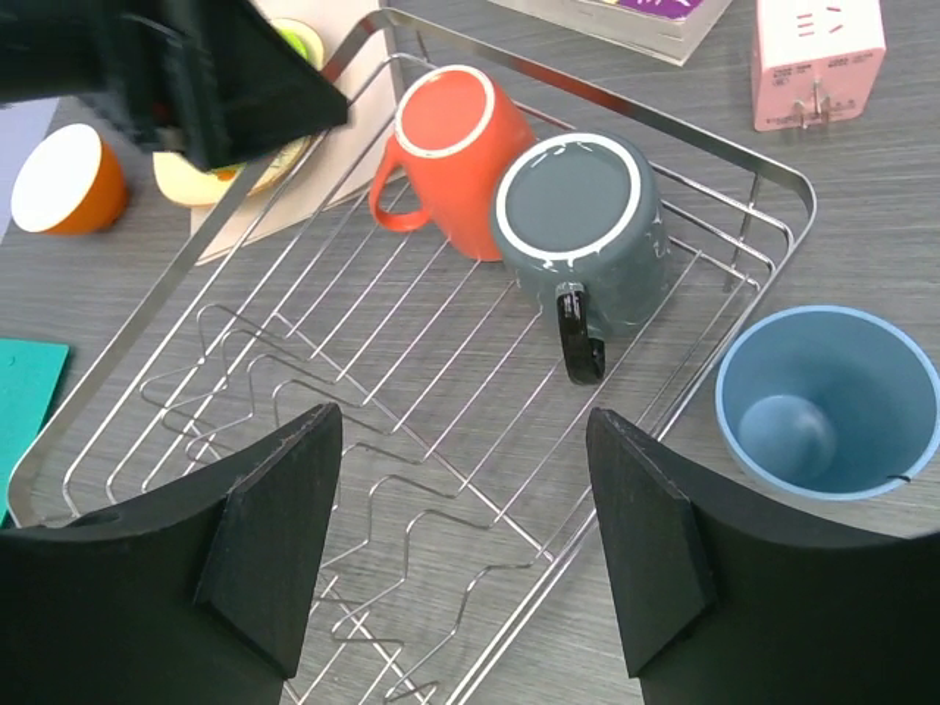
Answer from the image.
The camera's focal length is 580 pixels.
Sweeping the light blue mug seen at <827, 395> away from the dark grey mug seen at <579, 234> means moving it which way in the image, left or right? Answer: right
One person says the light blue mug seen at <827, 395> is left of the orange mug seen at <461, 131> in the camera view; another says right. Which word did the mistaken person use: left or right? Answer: left
